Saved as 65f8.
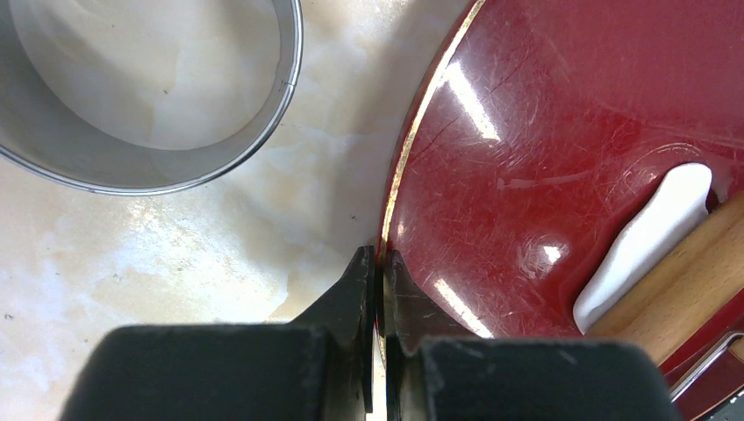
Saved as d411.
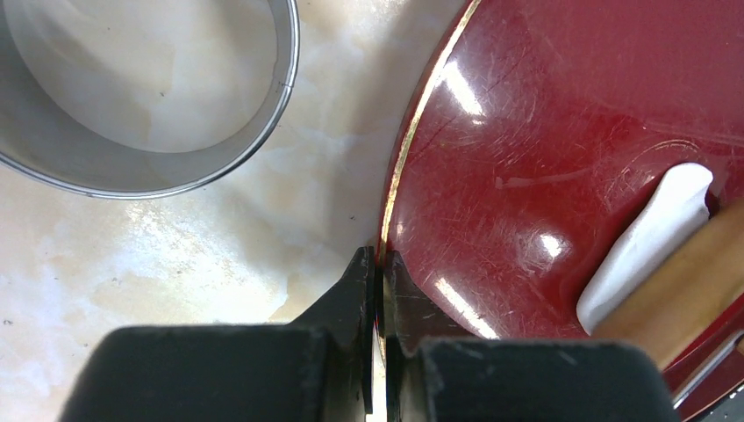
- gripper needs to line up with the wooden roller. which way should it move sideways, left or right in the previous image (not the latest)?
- right
